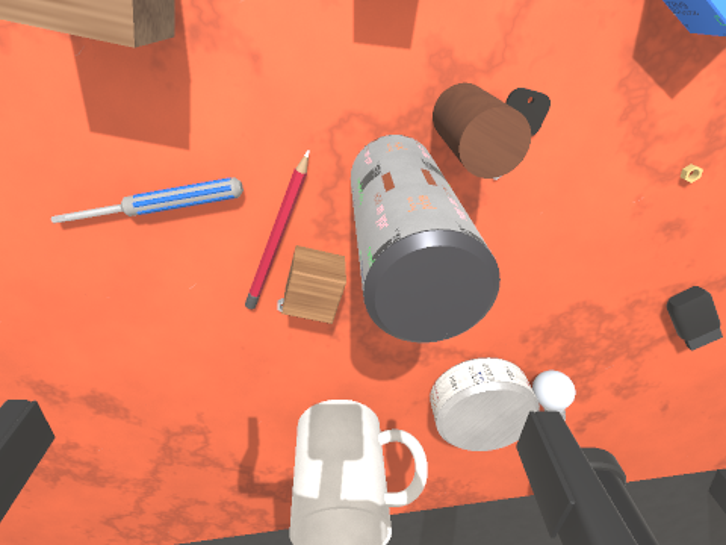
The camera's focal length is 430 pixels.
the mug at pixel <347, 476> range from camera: 32.8cm
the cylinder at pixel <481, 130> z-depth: 20.5cm
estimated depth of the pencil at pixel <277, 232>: 28.7cm
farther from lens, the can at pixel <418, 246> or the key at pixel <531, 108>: the key
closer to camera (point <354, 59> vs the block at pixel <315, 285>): point <354, 59>
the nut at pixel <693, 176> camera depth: 29.3cm
